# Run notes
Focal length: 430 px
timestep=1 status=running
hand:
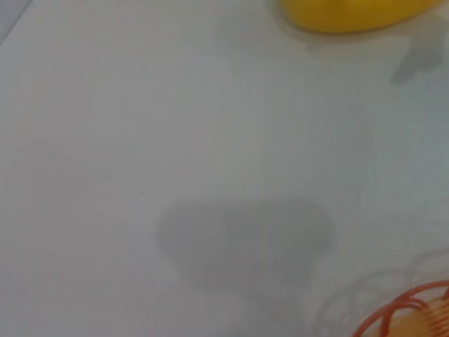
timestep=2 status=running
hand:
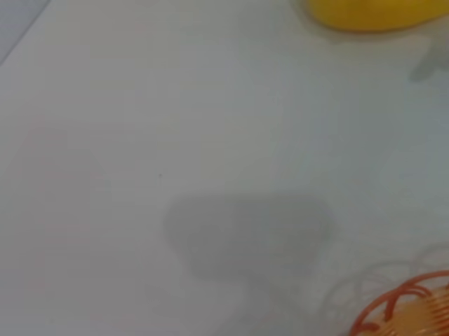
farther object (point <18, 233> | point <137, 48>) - Point <137, 48>
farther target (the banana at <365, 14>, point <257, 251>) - The banana at <365, 14>
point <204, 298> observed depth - 26.2 centimeters
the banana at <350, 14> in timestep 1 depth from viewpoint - 32.8 centimeters
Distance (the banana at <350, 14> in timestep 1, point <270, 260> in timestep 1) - 19.9 centimeters
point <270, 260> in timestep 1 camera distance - 26.0 centimeters
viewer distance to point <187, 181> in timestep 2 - 30.8 centimeters
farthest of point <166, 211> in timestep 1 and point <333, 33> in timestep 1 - Point <333, 33> in timestep 1
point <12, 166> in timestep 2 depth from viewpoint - 34.1 centimeters
